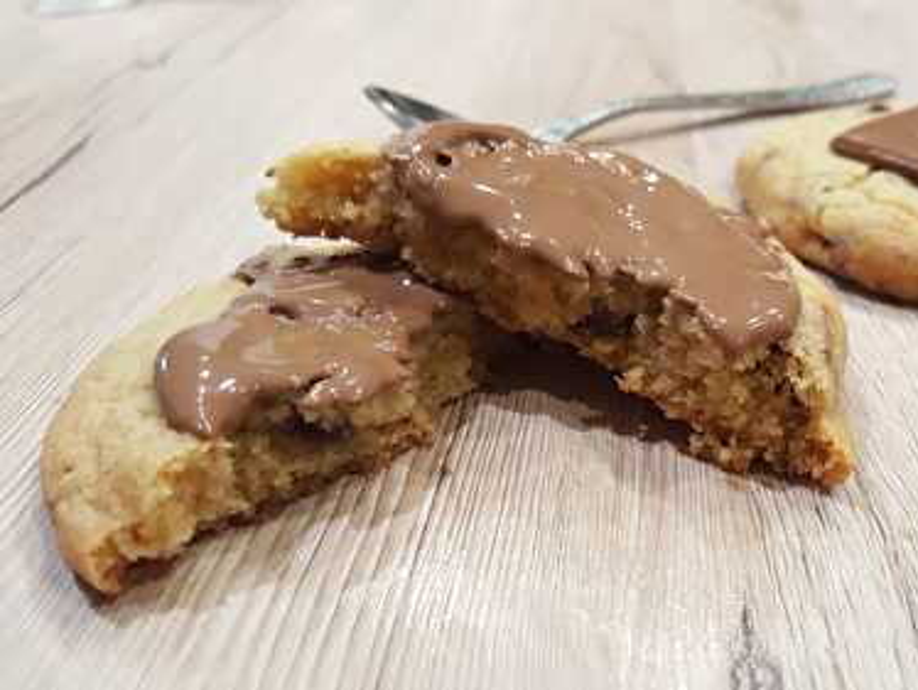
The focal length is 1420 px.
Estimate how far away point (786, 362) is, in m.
0.217
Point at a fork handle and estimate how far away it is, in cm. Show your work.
Location: (732, 101)
Edges: (538, 128), (894, 84)
Span in pixels = √((894 − 538)² + (128 − 84)²) = 359 px
Real span ≈ 8.7 cm
Depth = focal length × real span / span in pixels = 1420 × 8.7 / 359 = 34.4 cm
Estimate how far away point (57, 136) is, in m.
0.322
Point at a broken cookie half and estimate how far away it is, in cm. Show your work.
Location: (602, 276)
Edges: (298, 153), (838, 394)
Span in pixels = √((838 − 298)² + (394 − 153)²) = 591 px
Real span ≈ 9.3 cm
Depth = focal length × real span / span in pixels = 1420 × 9.3 / 591 = 22.3 cm
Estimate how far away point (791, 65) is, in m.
0.386
